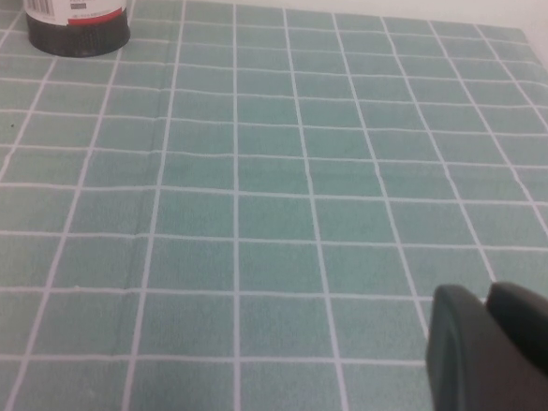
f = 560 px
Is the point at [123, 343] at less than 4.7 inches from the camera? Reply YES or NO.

NO

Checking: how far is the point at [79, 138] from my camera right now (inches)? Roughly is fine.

Roughly 15 inches from the viewpoint.

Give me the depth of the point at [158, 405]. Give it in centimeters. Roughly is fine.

24 centimeters from the camera.

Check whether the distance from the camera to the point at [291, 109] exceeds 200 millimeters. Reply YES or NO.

YES

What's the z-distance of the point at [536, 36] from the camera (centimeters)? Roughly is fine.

61 centimeters.

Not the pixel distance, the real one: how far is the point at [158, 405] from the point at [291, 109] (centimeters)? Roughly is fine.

Straight line: 26 centimeters.

